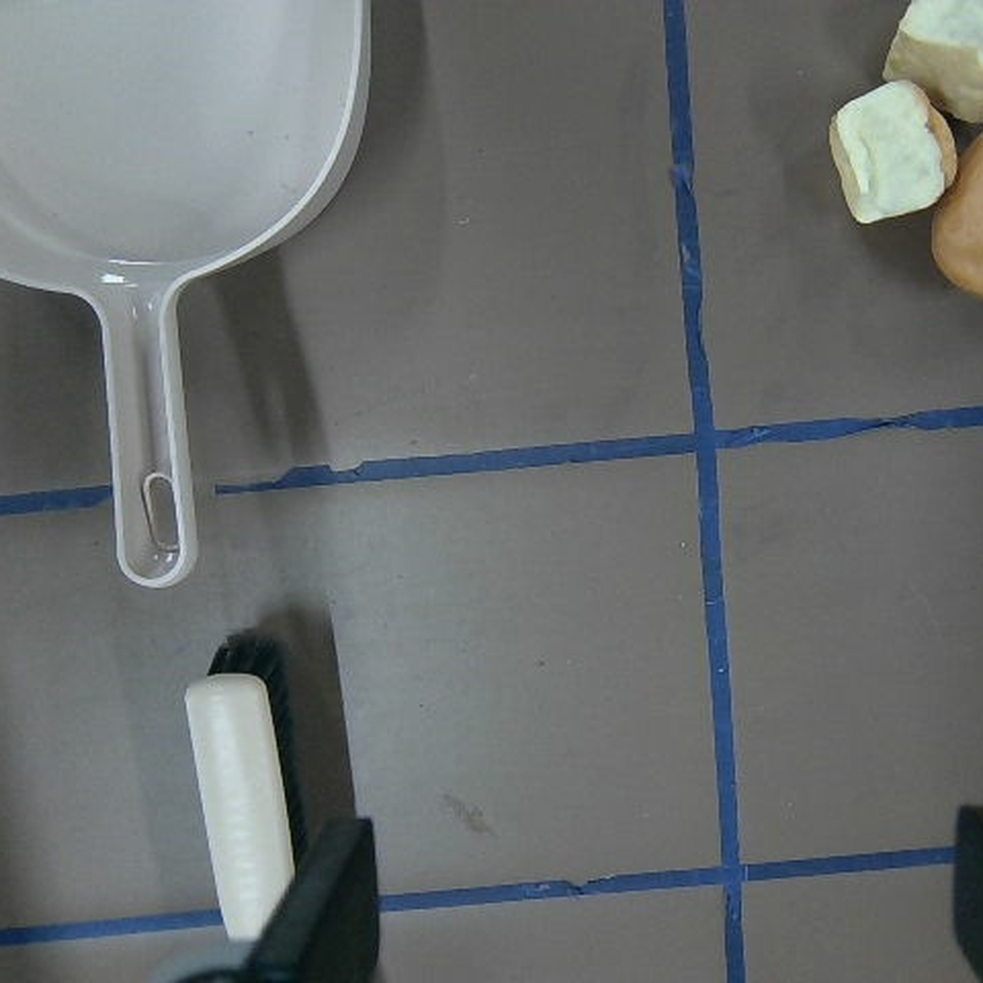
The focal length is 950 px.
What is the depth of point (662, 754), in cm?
50.9
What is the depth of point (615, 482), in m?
0.486
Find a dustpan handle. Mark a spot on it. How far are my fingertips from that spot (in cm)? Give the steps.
Where the fingertips would meet: at (657, 834), depth ~ 16.0 cm
Dustpan handle: at (140, 328), depth ~ 41.4 cm
Ahead = object depth - fingertip depth = 41.4 - 16.0 = 25.4 cm
Right of the fingertips ~ -20.6 cm
Down from the fingertips ~ -12.8 cm
Straight-line distance = sqrt(ahead**2 + right**2 + down**2) = sqrt(25.4**2 + (-20.6)**2 + (-12.8)**2) = 35.1 cm
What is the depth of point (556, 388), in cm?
47.8
